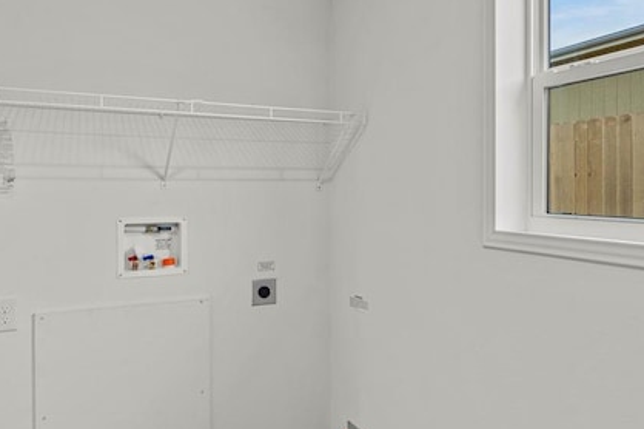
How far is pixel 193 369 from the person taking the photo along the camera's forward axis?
6.63ft

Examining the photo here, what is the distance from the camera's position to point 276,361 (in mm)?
2216

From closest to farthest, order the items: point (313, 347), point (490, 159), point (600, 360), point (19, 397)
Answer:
point (600, 360) < point (490, 159) < point (19, 397) < point (313, 347)

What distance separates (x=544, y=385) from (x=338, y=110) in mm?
1325

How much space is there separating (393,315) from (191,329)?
2.65 ft

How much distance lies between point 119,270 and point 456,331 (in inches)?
48.4

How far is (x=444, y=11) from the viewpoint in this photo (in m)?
1.57

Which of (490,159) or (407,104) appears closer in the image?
(490,159)

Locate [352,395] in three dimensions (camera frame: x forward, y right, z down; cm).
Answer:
(218, 12, 76)

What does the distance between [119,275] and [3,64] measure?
880 mm

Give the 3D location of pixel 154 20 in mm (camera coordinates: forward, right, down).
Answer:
(1856, -671, -776)

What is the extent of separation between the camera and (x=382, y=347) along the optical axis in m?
1.96

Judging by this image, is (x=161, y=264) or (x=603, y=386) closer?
(x=603, y=386)

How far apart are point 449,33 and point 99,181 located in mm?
1352

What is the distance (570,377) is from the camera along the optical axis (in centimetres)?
128

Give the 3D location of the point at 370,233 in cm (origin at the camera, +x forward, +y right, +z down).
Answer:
(199, 19, 7)

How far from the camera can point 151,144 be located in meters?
1.88

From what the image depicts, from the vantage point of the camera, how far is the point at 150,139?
6.16 ft

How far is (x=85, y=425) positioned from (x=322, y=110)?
1566mm

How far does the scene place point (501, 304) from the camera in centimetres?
144

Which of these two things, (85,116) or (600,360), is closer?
(600,360)

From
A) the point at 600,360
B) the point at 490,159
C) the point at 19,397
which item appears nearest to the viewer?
the point at 600,360

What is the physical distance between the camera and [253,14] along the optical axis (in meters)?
2.05
